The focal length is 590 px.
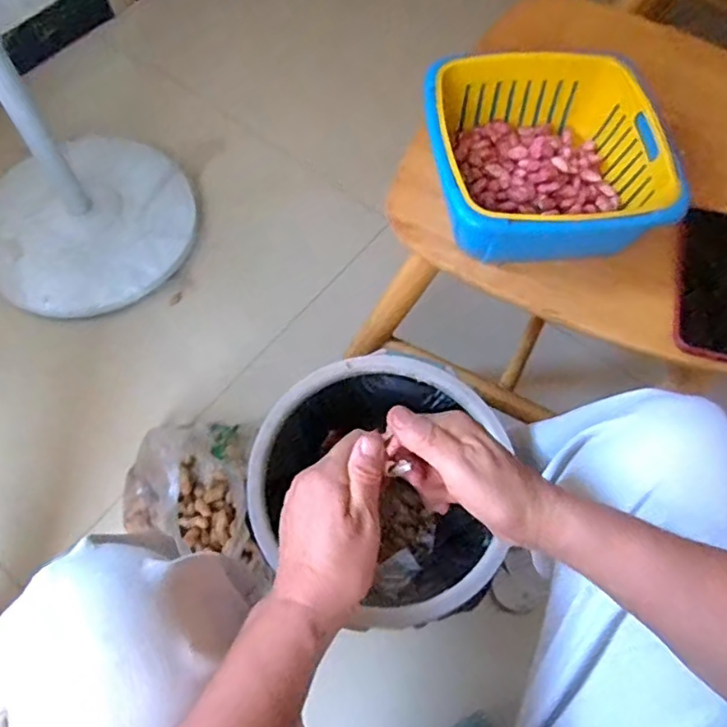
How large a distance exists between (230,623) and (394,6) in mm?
1715

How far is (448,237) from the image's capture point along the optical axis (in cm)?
54.6

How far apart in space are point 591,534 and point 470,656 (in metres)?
0.576

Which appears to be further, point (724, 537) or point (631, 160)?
point (631, 160)

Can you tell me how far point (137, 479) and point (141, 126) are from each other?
73.0cm

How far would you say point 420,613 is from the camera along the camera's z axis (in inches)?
21.03

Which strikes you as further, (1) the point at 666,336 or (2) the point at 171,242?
(2) the point at 171,242

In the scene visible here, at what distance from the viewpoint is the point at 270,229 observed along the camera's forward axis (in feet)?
3.642

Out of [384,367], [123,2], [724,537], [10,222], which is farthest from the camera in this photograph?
[123,2]

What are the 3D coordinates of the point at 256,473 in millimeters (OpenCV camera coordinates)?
(-104, 106, 574)

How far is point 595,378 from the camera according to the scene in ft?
2.882

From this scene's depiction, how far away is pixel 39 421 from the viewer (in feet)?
2.960

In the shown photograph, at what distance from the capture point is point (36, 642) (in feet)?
1.083

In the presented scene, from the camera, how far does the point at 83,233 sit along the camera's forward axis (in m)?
0.993

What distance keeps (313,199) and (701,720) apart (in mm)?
1001

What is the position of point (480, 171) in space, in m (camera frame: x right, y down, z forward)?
(0.109, -0.178, 0.552)

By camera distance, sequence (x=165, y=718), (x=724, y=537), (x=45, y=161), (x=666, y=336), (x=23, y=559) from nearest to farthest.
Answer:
(x=165, y=718)
(x=724, y=537)
(x=666, y=336)
(x=23, y=559)
(x=45, y=161)

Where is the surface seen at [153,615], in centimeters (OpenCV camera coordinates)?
(-11.8, 14.2, 33.4)

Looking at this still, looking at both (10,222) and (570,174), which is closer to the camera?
(570,174)

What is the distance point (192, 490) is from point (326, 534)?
1.735 ft

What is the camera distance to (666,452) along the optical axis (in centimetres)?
40.7

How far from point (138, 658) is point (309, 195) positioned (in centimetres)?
96.0

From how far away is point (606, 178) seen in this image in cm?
56.8
